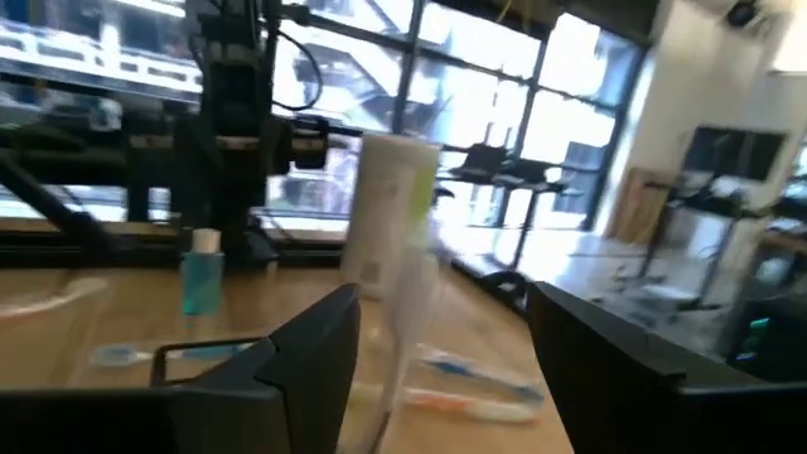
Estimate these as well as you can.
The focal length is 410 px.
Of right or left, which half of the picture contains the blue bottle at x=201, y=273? Left
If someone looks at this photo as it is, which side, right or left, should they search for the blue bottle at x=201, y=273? Left
